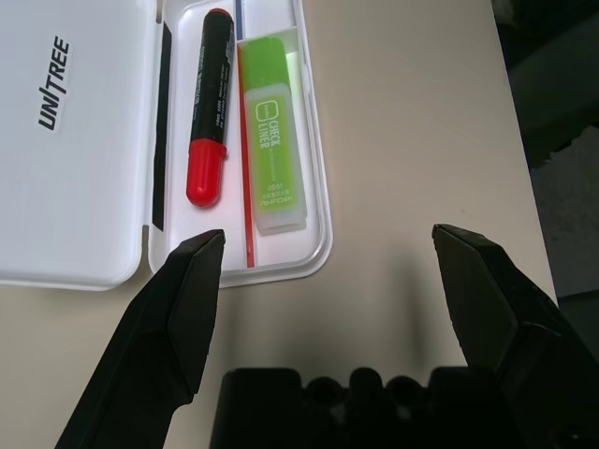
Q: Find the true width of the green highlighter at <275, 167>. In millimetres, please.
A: 24 millimetres or so.
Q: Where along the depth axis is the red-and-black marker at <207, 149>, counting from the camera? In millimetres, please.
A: Somewhere near 191 millimetres.
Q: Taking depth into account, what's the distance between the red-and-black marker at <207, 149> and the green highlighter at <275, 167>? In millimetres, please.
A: approx 40 millimetres
